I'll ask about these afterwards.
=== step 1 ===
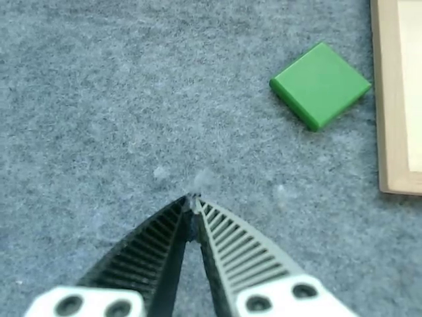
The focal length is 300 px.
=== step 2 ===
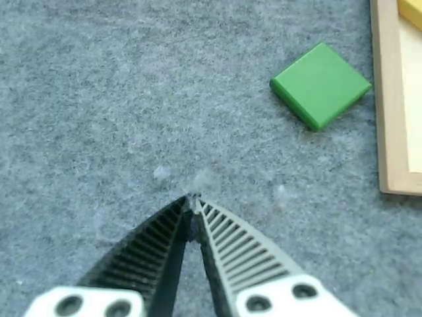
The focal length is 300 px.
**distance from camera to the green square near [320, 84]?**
14.7cm

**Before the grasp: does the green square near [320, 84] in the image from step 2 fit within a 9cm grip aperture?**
yes

